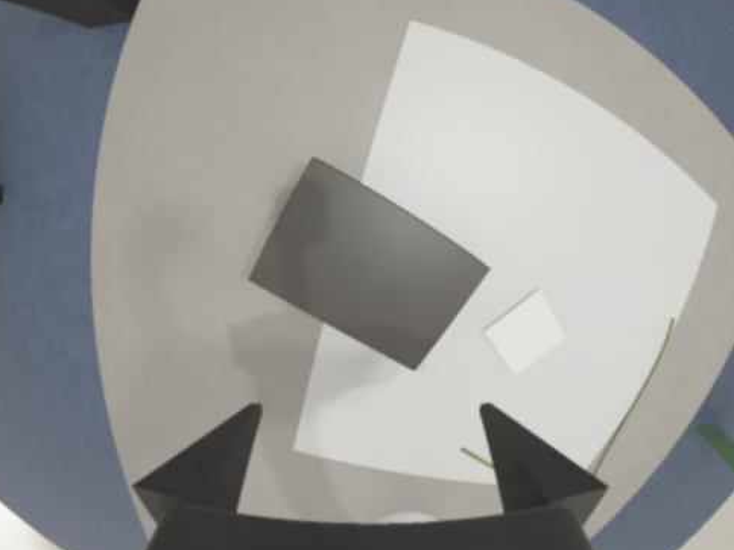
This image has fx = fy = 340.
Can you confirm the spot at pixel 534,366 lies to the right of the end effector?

Yes

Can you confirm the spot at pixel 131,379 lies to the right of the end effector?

No

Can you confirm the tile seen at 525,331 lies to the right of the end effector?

Yes

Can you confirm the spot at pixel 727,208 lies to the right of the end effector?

Yes

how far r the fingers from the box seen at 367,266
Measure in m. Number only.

0.089

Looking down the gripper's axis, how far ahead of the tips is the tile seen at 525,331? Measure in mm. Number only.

104

